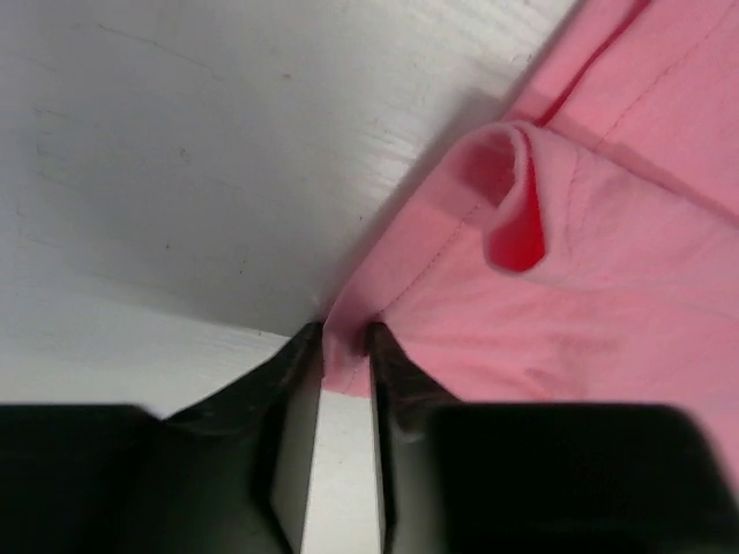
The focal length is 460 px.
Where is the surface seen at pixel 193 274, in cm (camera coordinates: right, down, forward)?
(-4.7, -0.2, 12.8)

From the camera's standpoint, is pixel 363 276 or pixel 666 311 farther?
pixel 666 311

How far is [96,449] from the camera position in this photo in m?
0.04

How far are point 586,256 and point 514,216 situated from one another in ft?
0.11

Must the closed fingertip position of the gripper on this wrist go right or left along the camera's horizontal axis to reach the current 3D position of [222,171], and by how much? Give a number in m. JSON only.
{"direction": "left", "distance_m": 0.028}

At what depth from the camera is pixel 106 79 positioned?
0.303ft

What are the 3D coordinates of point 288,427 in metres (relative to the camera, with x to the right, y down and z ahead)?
(-0.016, 0.032, 0.098)

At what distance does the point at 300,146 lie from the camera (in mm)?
108

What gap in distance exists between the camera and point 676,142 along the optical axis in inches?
4.58

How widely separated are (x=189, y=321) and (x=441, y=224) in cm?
8.1

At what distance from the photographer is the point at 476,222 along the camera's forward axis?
0.12 metres

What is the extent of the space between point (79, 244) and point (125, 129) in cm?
3.6

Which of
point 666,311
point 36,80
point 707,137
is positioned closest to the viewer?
point 36,80

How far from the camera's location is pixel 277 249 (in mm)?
126

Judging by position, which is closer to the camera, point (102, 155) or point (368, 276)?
point (102, 155)

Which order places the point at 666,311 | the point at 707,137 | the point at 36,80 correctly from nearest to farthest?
the point at 36,80 < the point at 707,137 < the point at 666,311

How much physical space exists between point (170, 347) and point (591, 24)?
0.14 metres

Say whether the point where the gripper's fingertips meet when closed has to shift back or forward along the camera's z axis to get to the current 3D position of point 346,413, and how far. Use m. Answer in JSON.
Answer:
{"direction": "forward", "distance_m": 0.034}

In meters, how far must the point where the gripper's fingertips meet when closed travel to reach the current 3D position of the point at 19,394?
0.11

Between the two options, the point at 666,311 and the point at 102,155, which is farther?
the point at 666,311

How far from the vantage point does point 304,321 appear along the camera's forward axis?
0.15m

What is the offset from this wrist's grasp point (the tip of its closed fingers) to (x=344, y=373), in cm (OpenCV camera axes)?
(0.0, 1.5, 0.8)

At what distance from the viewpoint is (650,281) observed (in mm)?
136

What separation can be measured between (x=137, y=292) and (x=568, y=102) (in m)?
0.12

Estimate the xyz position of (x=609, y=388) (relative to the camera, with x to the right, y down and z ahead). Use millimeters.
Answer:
(102, 44, 185)

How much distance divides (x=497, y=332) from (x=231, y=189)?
9.6 centimetres

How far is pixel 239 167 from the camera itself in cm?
10.9
